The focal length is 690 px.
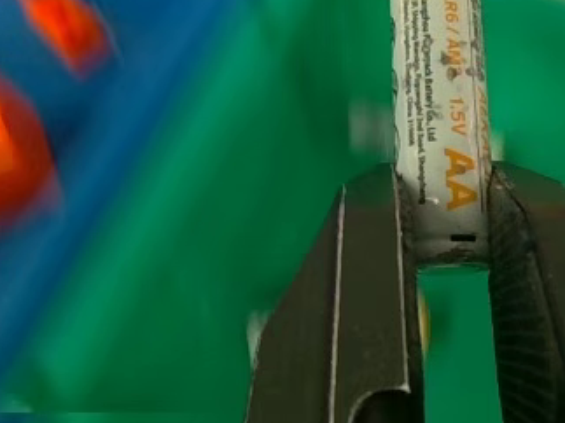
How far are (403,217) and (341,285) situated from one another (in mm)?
15

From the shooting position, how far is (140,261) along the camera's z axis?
0.142 metres

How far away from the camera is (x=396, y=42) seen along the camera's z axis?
0.333 feet

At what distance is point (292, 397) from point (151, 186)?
94mm

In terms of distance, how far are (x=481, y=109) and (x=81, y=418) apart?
0.094m

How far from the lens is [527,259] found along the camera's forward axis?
6.8 cm

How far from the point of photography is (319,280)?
0.068 meters

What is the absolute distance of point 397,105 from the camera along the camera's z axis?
0.320 feet

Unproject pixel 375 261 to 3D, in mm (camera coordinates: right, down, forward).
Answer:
(9, 5, 68)

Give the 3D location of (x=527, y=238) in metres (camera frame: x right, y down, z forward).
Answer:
(0.025, 0.003, 0.069)

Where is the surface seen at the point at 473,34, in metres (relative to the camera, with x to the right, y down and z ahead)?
(0.028, -0.026, 0.099)

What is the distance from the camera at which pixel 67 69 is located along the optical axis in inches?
9.56

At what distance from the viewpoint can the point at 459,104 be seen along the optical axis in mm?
93

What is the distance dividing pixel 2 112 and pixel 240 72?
0.319 feet

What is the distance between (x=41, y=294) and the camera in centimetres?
13.6

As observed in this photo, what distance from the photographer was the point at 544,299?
0.063 meters
